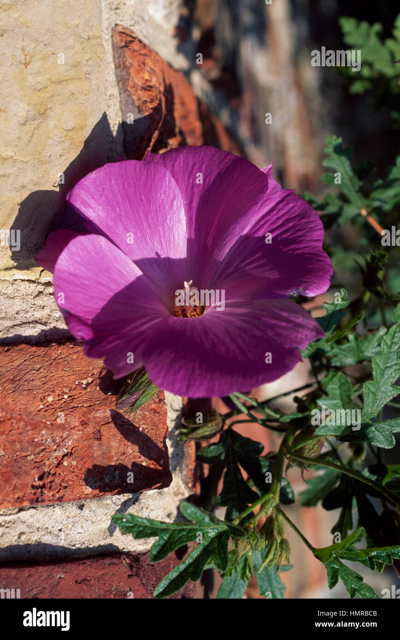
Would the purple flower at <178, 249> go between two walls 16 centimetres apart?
Yes.

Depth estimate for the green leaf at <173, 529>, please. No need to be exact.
About 18 centimetres.

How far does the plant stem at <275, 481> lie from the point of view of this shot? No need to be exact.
About 20 centimetres.

